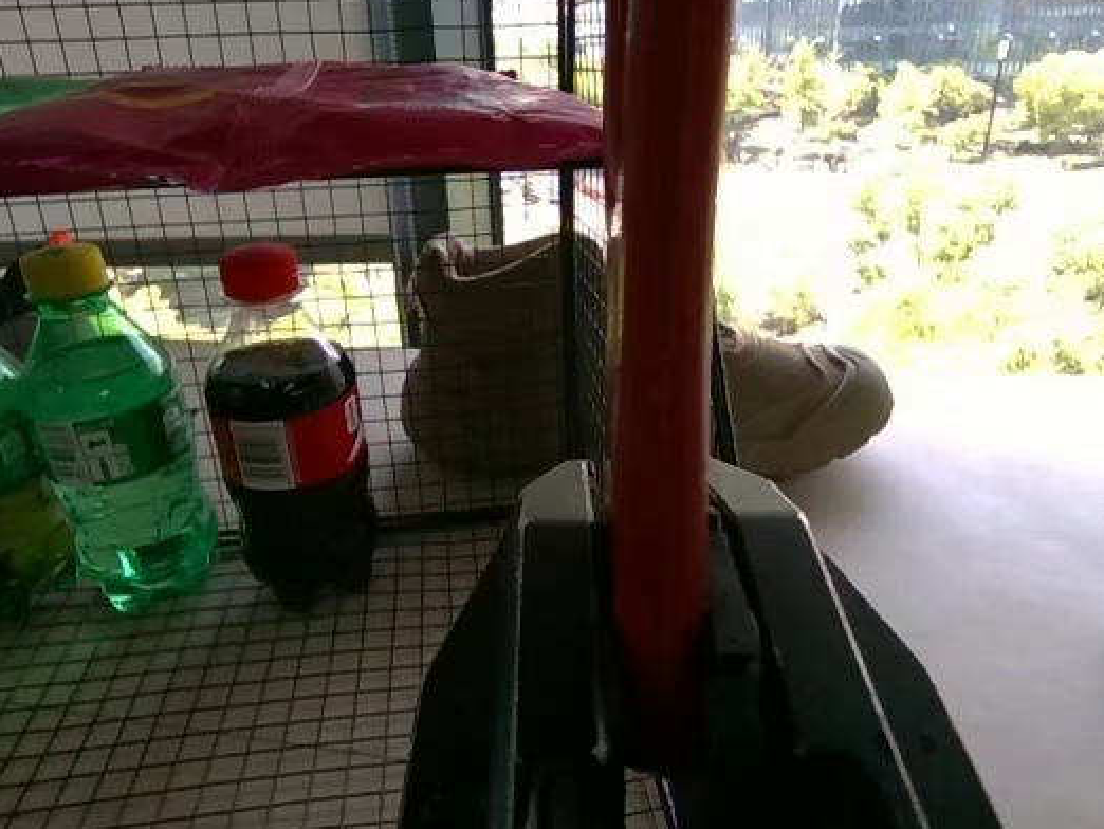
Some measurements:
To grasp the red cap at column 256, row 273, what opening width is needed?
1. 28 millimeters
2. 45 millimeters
1
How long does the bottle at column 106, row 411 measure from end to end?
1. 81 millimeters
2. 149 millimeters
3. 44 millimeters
2
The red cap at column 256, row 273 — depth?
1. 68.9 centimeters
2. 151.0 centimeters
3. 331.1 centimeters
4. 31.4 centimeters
4
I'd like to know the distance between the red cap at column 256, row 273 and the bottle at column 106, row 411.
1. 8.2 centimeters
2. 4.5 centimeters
1
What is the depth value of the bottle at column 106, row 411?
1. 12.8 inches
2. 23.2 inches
1
